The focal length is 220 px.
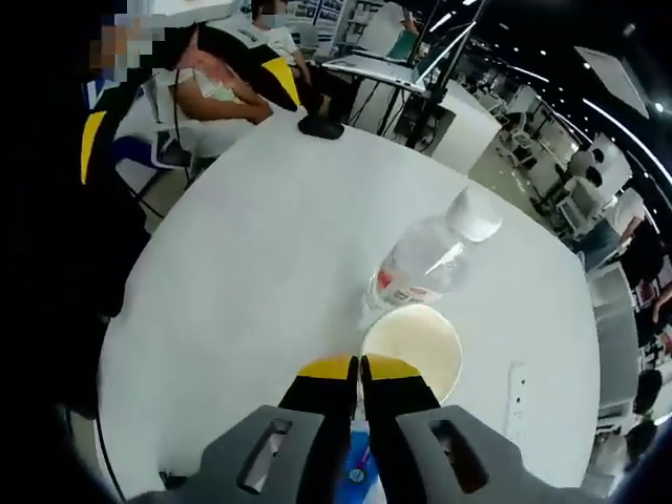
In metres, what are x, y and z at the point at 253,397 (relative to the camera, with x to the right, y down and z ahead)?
(-0.100, 0.140, 0.173)

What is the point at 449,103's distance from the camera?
4.071 ft

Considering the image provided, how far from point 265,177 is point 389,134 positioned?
5.307ft

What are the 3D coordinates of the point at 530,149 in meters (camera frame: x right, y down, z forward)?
(3.153, -1.915, 2.667)

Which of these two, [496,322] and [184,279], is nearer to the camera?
[184,279]

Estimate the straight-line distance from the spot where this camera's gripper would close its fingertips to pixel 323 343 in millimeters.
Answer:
111

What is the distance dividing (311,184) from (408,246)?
0.23 meters

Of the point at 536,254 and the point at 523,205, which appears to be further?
the point at 523,205

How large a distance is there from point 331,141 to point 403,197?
0.20 meters

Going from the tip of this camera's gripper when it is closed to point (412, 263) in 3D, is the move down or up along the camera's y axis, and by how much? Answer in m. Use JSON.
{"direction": "up", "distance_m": 0.051}

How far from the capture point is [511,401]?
0.749 feet

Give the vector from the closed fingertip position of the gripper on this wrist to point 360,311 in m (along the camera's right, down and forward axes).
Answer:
(-0.003, 0.008, 0.126)

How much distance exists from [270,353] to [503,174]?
346.0 centimetres

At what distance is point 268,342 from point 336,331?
0.08 metres

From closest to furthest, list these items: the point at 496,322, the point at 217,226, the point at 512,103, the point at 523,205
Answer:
the point at 217,226
the point at 496,322
the point at 523,205
the point at 512,103

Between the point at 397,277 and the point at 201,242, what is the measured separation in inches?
9.66

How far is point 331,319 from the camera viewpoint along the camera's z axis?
9.42 inches

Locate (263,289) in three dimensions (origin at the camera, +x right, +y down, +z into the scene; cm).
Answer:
(-10.3, 3.7, 23.5)

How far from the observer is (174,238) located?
229 mm

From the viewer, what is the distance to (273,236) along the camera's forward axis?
10.77 inches

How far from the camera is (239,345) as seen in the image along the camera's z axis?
196mm

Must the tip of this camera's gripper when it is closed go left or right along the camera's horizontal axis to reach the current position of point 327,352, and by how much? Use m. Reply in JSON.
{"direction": "left", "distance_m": 0.040}

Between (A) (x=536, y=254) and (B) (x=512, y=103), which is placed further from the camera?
(B) (x=512, y=103)

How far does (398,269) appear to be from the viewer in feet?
0.58

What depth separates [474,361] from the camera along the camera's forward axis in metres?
0.25

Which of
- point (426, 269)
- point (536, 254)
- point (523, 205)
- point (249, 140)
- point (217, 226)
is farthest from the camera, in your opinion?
point (523, 205)

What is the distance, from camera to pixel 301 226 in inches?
11.55
